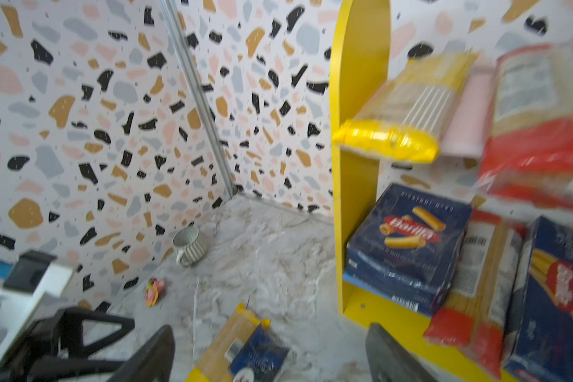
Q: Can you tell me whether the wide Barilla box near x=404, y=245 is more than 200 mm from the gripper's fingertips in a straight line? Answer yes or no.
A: Yes
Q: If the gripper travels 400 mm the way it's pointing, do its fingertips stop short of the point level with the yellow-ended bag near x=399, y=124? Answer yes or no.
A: No
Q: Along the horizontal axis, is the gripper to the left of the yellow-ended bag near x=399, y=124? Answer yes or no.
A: Yes
